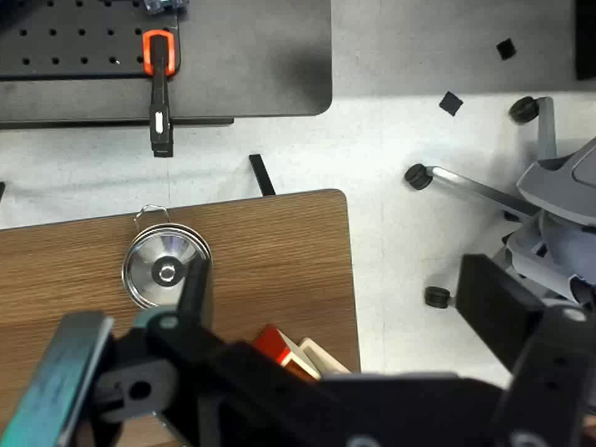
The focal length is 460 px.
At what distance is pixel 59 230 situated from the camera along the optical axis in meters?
0.489

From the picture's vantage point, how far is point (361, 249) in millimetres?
1362

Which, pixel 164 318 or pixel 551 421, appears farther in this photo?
pixel 164 318

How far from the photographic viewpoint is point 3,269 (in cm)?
47.9

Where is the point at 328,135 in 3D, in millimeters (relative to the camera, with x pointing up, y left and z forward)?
(249, -84, 1291)

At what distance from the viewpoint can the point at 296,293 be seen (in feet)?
1.848

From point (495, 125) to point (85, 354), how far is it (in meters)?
1.513

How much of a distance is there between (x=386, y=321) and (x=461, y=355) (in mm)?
284

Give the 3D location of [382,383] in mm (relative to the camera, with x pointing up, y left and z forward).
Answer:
(-35, -18, 101)

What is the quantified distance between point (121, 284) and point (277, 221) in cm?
19.5

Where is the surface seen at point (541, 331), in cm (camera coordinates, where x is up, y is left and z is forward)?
(-2.7, -6.2, 12.1)

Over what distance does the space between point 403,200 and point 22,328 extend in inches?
43.29

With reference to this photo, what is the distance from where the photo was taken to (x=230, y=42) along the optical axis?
1.664 feet

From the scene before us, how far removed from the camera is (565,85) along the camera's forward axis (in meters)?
1.467

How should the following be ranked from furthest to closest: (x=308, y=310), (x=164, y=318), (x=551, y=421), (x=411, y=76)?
(x=411, y=76) → (x=308, y=310) → (x=164, y=318) → (x=551, y=421)

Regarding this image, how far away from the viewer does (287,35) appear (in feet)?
1.714

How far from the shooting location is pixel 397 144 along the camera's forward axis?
1.353 m

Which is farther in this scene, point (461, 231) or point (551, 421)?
point (461, 231)

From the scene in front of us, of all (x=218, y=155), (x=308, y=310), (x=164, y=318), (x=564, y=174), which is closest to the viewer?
(x=164, y=318)

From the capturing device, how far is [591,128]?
150.3 centimetres

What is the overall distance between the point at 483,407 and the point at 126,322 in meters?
0.489

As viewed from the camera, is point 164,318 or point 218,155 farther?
point 218,155

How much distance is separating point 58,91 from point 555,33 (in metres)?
1.476
